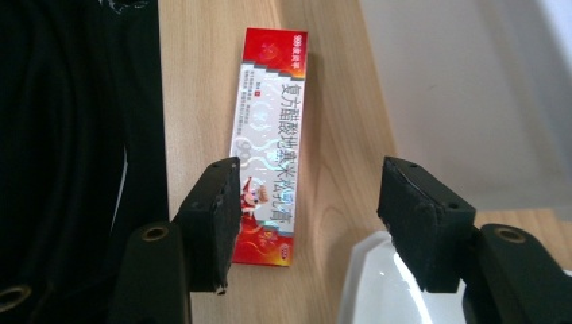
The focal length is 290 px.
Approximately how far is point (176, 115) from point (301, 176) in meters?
0.09

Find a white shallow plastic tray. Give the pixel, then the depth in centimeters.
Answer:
[378,289], 17.0 centimeters

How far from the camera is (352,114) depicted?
0.20 meters

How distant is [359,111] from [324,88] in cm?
2.8

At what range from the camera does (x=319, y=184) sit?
0.607 feet

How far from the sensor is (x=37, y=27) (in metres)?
0.23

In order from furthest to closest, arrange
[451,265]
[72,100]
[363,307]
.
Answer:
[72,100] → [363,307] → [451,265]

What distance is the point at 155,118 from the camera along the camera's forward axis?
0.902 feet

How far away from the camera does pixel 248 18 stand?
0.706 feet

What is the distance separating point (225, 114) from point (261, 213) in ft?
0.25

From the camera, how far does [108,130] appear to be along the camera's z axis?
252 mm

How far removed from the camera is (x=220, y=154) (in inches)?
7.53

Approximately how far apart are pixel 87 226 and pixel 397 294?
228mm

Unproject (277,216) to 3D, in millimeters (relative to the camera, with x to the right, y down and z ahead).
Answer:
(-4, 29, 157)

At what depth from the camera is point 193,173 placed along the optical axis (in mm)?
189

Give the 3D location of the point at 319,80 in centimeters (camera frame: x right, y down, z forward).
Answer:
(2.3, -5.6, 20.2)

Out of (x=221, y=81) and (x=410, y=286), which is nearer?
(x=410, y=286)

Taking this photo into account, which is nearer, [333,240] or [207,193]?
[207,193]

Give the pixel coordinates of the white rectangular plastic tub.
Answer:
(474, 88)
